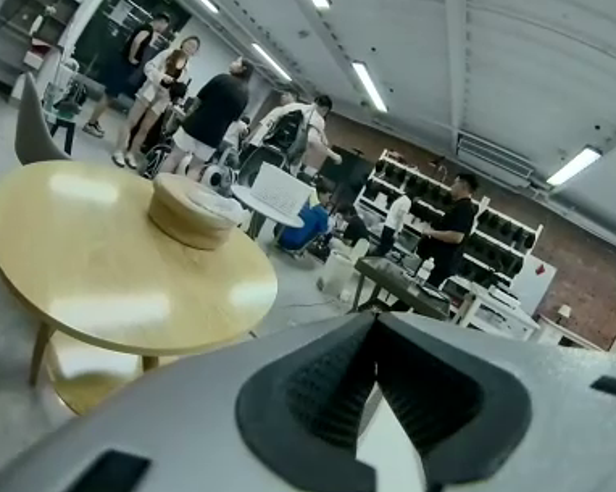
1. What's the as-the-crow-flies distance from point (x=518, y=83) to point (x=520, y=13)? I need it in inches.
Straight line: 34.9in.
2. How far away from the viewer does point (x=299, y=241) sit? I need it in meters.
Roughly 2.702m from the viewpoint.
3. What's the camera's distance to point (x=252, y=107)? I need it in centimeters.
The depth is 468.6cm.
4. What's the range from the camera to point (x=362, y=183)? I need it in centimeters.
I'd estimate 442.9cm.
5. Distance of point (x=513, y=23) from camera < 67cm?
no
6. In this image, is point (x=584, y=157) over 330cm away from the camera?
no
